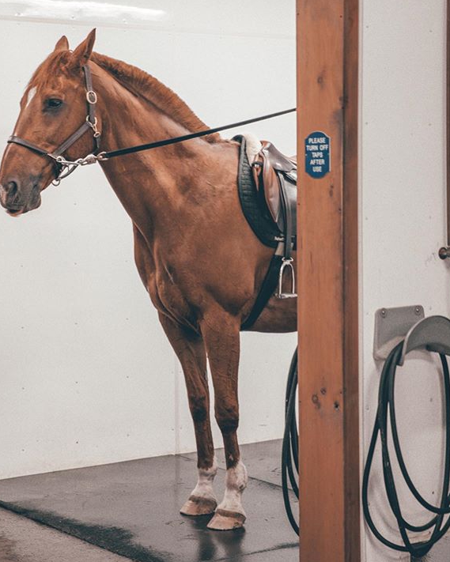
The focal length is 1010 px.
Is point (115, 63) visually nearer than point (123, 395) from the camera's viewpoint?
Yes

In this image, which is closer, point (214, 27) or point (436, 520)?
point (436, 520)

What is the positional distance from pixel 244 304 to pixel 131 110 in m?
1.01

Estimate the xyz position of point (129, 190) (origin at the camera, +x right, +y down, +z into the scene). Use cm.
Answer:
(-42, -40, 446)

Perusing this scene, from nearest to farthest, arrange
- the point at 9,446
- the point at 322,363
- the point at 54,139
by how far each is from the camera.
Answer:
the point at 322,363 < the point at 54,139 < the point at 9,446

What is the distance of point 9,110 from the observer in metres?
5.49

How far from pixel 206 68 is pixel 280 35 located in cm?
56

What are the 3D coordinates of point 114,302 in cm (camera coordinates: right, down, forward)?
(-65, 12, 589)

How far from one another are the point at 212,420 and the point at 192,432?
141mm

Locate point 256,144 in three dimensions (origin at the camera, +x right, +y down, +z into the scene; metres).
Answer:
(0.15, -0.64, 4.72)

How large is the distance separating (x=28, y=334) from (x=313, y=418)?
285 centimetres

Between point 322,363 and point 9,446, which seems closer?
point 322,363

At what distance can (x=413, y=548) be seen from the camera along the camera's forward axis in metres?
3.16

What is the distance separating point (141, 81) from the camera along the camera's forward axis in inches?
179

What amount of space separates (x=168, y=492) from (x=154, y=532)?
74 cm

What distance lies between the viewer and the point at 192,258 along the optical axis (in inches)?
174

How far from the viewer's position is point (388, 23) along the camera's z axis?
9.93ft

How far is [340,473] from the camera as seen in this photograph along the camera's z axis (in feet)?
9.90

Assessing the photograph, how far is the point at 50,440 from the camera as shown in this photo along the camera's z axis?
5677 millimetres

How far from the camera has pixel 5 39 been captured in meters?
5.47

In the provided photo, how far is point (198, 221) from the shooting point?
14.6 ft

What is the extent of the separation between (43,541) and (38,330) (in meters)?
1.59

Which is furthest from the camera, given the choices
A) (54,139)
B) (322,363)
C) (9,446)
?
(9,446)
